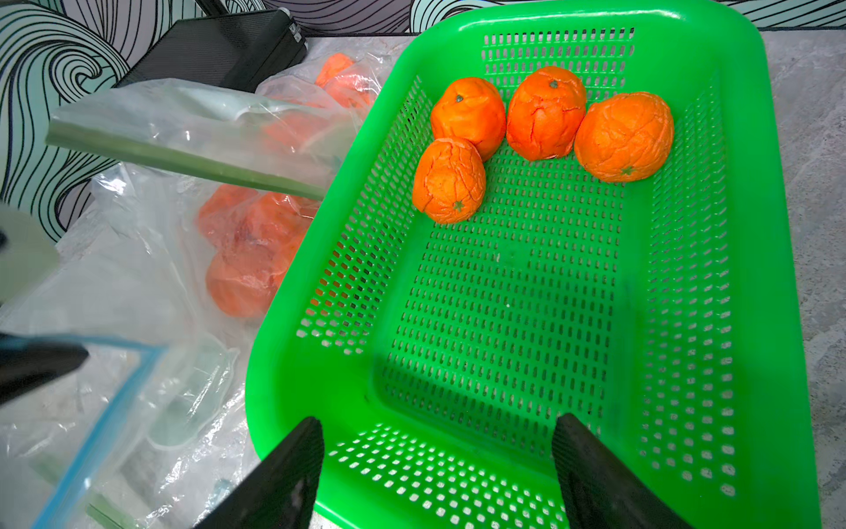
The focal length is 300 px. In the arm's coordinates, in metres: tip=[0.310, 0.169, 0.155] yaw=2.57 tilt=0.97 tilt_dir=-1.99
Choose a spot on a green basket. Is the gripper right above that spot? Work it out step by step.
Green basket: pixel (606, 302)
Spot straight below the gripper: (475, 432)
Gap right in the image ~ 0.109 m
Gap up in the image ~ 0.087 m
Image right, in the arm's axes = (cos(yaw), sin(yaw)) = (cos(2.57), sin(2.57)) = (-0.841, 0.541)
Image up, in the arm's axes = (-sin(yaw), cos(yaw)) = (-0.541, -0.841)
Move = gap right * image right + gap up * image up = 0.109 * (-0.841, 0.541) + 0.087 * (-0.541, -0.841) = (-0.139, -0.014) m
Target = tip + move = (0.310, 0.169) + (-0.139, -0.014) = (0.171, 0.155) m
Length of the move = sqrt((-0.139)**2 + (-0.014)**2) = 0.140 m
Lined up (within 0.02 m)? 0.140 >= 0.02, so no
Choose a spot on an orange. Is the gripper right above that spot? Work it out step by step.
Orange: pixel (551, 96)
Spot straight below the gripper: (475, 432)
Gap right in the image ~ 0.086 m
Gap up in the image ~ 0.240 m
Image right, in the arm's axes = (cos(yaw), sin(yaw)) = (cos(2.57), sin(2.57)) = (-0.841, 0.541)
Image up, in the arm's axes = (-sin(yaw), cos(yaw)) = (-0.541, -0.841)
Move = gap right * image right + gap up * image up = 0.086 * (-0.841, 0.541) + 0.240 * (-0.541, -0.841) = (-0.202, -0.155) m
Target = tip + move = (0.310, 0.169) + (-0.202, -0.155) = (0.108, 0.014) m
Length of the move = sqrt((-0.202)**2 + (-0.155)**2) = 0.255 m
Lined up (within 0.02 m)? 0.255 >= 0.02, so no
